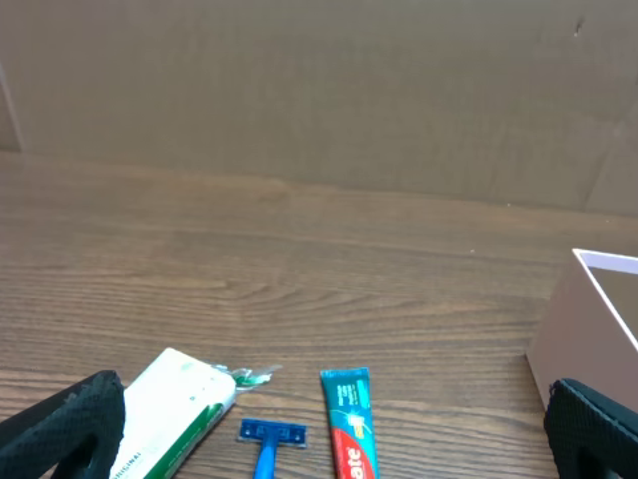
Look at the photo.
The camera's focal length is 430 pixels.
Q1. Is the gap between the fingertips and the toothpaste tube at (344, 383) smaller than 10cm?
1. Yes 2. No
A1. 2.

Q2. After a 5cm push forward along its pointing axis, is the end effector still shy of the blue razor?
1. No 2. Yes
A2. 2.

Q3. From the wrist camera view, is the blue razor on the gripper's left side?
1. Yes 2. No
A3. 1.

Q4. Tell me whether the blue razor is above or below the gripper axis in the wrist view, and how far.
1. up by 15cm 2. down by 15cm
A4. 2.

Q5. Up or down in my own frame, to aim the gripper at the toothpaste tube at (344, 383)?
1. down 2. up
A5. 1.

